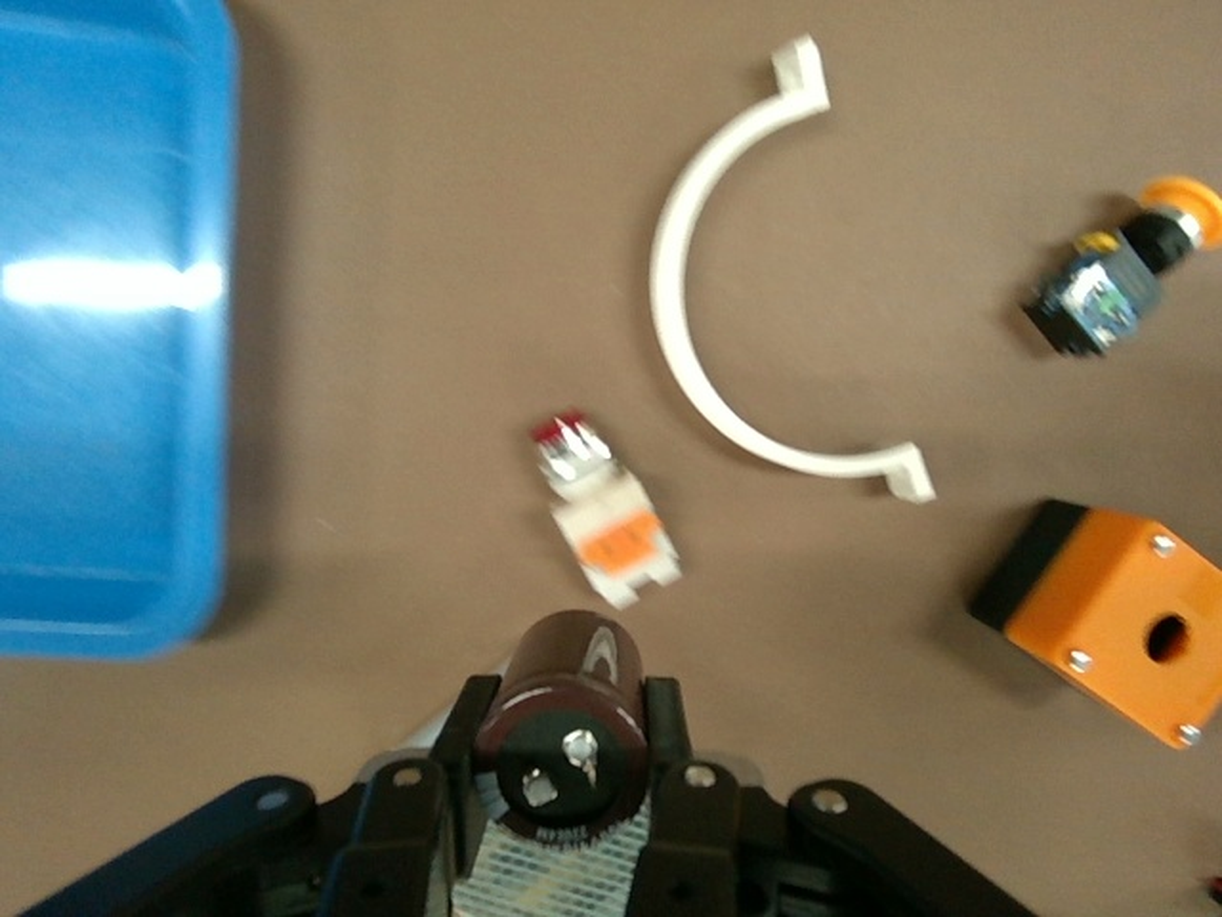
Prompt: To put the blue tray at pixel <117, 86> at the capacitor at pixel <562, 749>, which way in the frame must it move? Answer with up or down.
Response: Down.

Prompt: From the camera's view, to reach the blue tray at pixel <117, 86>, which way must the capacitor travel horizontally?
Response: Left.

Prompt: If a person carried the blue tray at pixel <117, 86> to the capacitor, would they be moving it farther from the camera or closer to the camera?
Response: Closer.

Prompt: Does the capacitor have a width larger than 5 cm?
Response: No.

